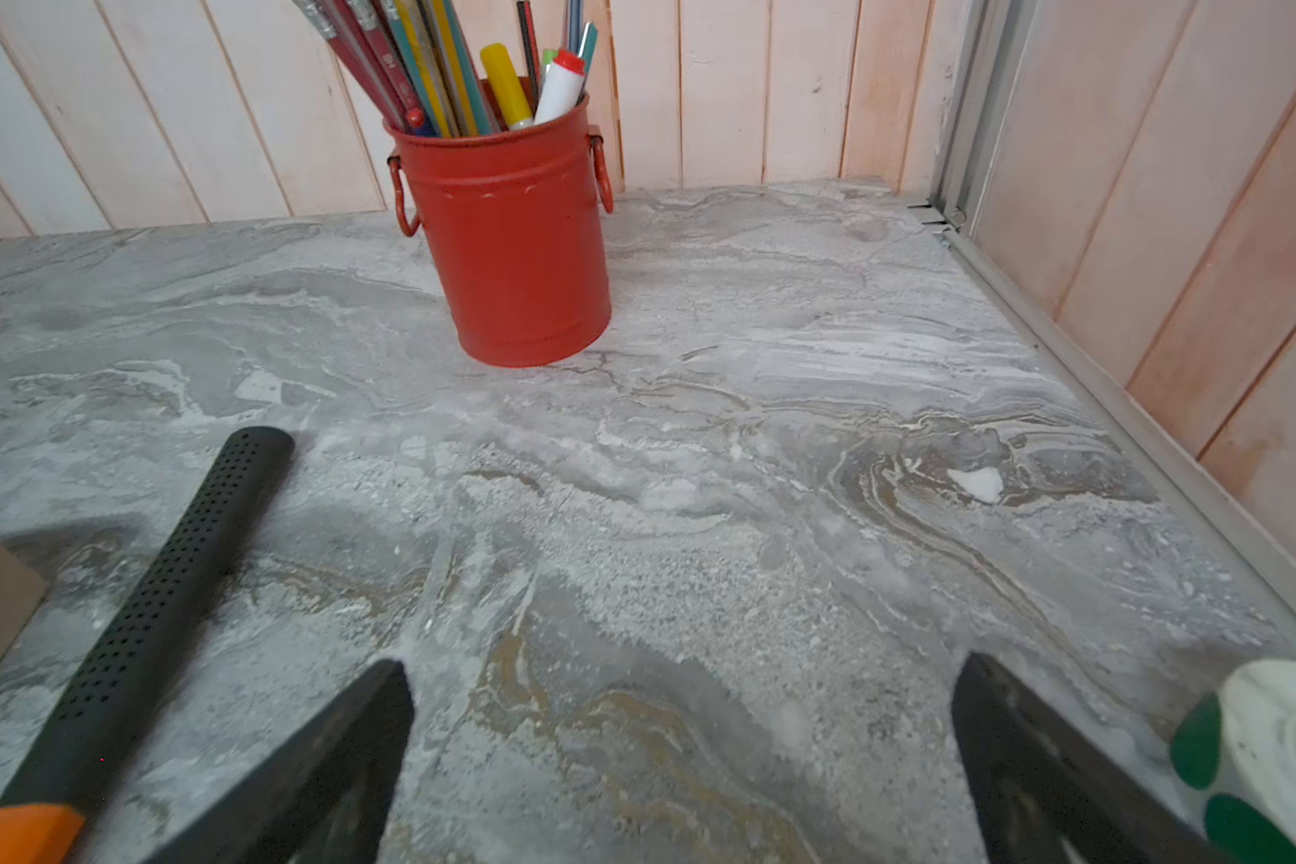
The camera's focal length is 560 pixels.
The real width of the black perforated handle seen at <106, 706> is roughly 2.5 cm.
